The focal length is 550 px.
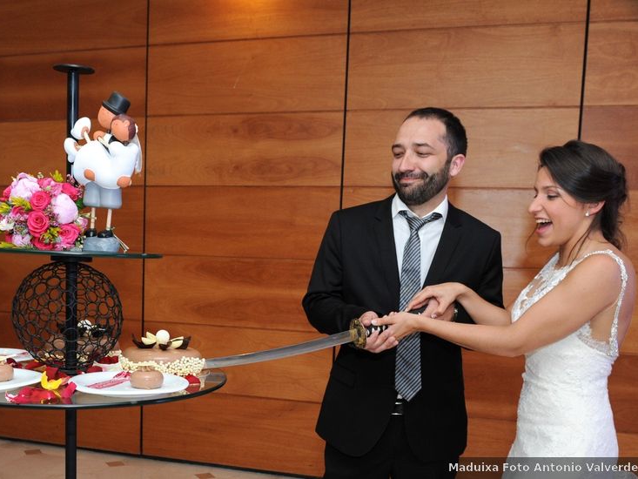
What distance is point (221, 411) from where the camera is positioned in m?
3.73

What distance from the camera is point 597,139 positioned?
3.21 metres

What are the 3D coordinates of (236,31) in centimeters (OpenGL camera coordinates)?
(-56, 140, -365)

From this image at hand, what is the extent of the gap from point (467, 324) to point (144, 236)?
9.00ft

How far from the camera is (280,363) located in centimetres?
364

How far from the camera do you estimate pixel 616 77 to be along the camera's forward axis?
3173 mm

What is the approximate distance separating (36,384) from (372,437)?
3.43ft

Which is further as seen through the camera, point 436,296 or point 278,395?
point 278,395

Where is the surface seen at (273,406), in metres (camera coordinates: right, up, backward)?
(-0.30, -1.12, -3.64)

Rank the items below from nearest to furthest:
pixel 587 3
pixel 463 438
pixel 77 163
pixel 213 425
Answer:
pixel 77 163, pixel 463 438, pixel 587 3, pixel 213 425

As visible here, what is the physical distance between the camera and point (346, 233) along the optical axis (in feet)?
6.49

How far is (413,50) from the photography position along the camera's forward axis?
3.38m

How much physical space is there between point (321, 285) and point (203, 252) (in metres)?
1.94

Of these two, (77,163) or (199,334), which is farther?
(199,334)

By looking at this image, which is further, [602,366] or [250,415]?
[250,415]

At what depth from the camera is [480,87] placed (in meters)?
3.31

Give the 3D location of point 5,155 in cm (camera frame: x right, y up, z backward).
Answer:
(-235, 63, -402)

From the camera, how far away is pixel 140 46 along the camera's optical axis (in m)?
3.78

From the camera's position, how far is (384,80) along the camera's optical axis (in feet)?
11.2

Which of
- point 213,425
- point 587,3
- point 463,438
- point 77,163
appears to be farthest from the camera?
point 213,425

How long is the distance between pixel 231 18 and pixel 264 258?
163 cm

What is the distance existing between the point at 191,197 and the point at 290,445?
71.0 inches

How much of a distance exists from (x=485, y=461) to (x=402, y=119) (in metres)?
2.17
